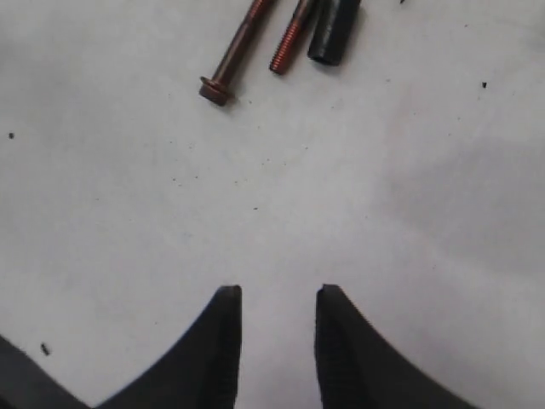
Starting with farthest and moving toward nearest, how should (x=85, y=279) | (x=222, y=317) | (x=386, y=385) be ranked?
(x=85, y=279), (x=222, y=317), (x=386, y=385)

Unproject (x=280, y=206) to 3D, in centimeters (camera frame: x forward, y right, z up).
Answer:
(22.9, 0.1, -1.1)

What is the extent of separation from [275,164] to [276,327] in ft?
0.30

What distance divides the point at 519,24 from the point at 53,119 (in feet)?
0.85

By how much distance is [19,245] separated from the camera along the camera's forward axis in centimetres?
26.6

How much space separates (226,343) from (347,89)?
15.9 cm

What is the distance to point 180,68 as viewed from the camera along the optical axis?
23.5 cm

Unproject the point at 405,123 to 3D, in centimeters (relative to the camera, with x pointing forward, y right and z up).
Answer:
(21.2, 6.5, 3.2)

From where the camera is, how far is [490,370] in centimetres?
21.2

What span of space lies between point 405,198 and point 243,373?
0.441 ft

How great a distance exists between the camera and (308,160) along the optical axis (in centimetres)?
22.4

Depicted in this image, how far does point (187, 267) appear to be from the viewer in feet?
0.80

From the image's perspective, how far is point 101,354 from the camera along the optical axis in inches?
10.20

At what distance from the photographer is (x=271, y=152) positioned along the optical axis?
22.7 cm

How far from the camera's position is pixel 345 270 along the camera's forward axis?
22.4cm

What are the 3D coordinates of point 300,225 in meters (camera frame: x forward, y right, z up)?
(0.227, 0.012, -0.021)

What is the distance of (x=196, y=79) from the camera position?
0.767 ft

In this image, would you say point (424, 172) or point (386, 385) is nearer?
point (386, 385)

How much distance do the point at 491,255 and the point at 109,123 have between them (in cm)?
21.9

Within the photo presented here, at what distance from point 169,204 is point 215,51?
0.296 feet

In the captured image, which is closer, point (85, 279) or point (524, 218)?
point (524, 218)

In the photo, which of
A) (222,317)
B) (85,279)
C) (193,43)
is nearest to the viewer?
(222,317)

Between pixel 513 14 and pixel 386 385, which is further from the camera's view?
pixel 513 14
